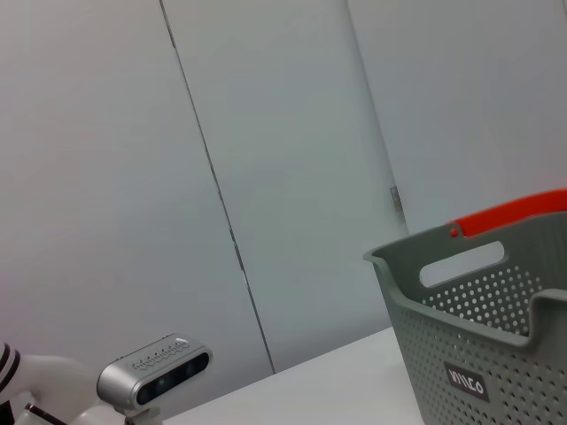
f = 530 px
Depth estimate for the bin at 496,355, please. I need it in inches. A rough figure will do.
The depth is 15 in.

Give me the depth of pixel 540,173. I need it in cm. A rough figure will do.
It's roughly 65 cm from the lens.

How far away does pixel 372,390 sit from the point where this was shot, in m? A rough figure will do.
Roughly 0.71 m.

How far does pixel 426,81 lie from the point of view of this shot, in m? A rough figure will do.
Depth: 0.79 m.

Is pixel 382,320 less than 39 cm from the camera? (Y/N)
N

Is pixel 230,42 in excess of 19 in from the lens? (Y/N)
Y

